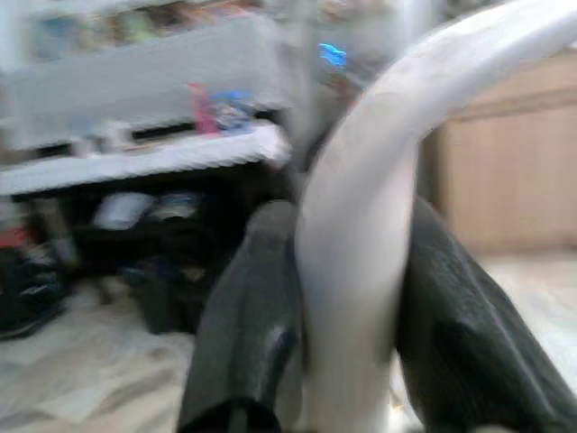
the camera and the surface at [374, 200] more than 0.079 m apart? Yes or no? No.
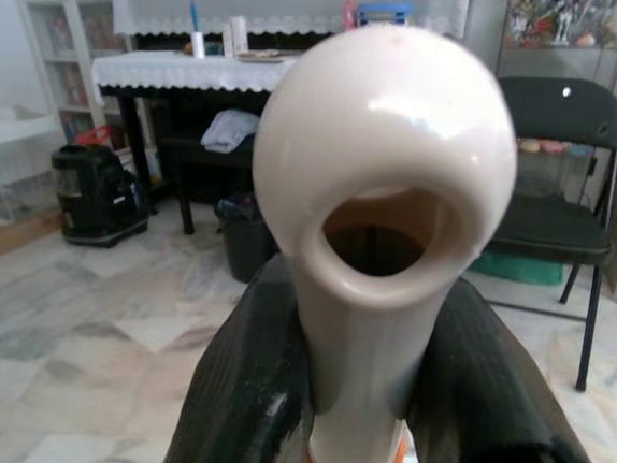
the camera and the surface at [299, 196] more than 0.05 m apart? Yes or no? Yes.
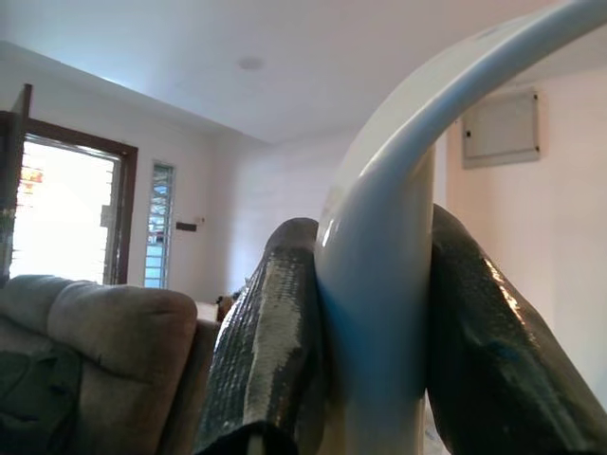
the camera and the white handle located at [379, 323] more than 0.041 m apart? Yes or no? Yes.
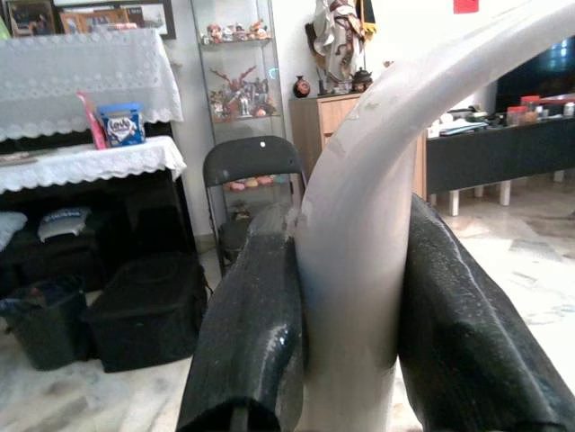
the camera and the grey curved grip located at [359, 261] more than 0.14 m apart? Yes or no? No.
